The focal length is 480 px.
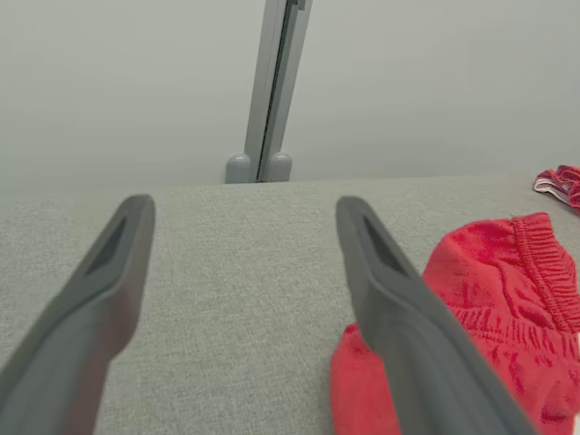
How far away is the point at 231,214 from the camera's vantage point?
40.3cm

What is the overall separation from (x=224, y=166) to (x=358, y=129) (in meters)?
0.230

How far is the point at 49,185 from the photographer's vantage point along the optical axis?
667 millimetres

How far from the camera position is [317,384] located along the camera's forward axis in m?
0.274

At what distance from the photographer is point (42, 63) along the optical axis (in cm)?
56.4

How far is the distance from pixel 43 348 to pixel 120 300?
1.4 cm

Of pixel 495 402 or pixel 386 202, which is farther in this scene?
pixel 386 202

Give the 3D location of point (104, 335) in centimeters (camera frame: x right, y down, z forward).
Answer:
(-2.9, 1.8, 7.4)

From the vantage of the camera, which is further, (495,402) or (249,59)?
(249,59)

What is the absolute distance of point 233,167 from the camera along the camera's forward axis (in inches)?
29.21

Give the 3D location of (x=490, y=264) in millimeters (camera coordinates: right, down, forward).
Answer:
(98, 23, 243)

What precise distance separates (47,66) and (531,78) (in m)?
0.772

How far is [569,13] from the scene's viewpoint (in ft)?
2.533

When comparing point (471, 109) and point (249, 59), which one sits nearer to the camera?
point (249, 59)

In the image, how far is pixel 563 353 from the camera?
0.202 m

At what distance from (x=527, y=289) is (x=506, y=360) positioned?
54mm

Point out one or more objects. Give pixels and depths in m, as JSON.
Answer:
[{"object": "shorts", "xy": [510, 307], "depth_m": 0.224}]

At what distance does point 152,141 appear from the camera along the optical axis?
0.678m
